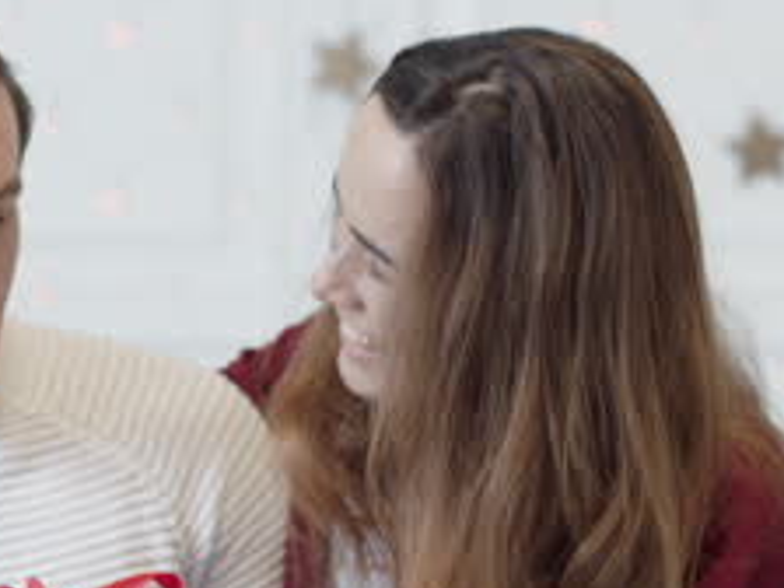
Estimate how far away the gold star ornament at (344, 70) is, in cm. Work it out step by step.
Opposite edges: (350, 31), (350, 100)
Actual size ≈ 12.4 cm
Size in the image = 100 - 31 = 69 px
Focal length ≈ 1590 px
Depth = focal length · actual size / size in the image = 1590 · 12.4 / 69 = 285.7 cm
